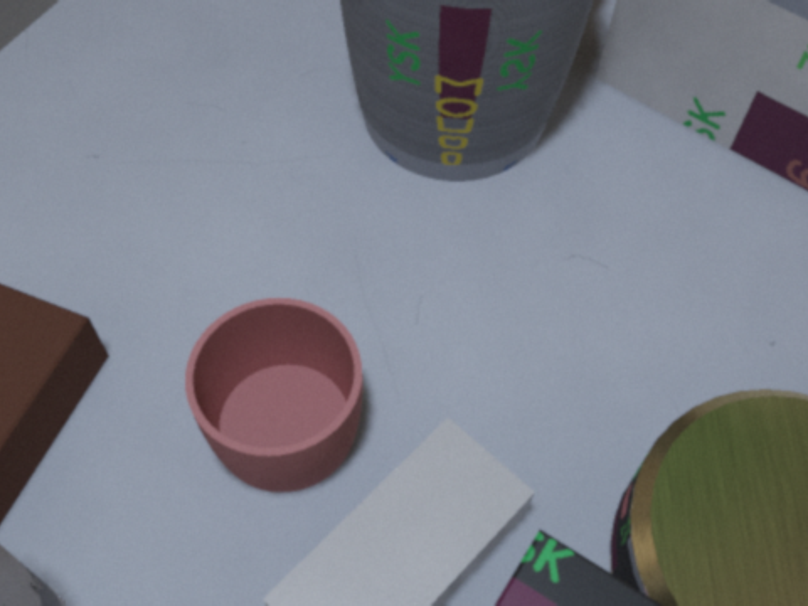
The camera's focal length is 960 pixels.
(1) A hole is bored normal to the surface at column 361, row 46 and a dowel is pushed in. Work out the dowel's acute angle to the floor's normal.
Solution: 85 degrees
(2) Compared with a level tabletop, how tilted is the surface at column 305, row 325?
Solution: 88 degrees
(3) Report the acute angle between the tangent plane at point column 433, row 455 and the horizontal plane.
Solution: 0 degrees
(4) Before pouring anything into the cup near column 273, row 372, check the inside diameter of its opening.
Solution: 4.3 centimetres
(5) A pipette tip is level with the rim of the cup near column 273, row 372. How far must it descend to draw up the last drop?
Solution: 3.3 centimetres
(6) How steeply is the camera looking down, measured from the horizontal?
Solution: 59 degrees
